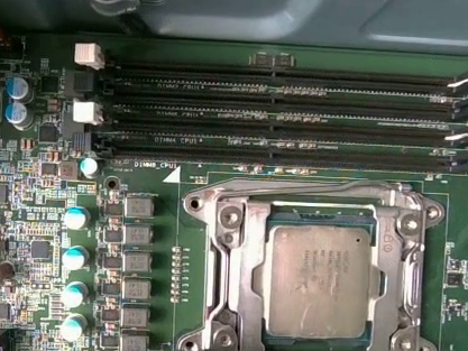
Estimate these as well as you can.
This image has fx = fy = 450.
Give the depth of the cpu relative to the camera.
16.9 centimetres
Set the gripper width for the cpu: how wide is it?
4.1 centimetres
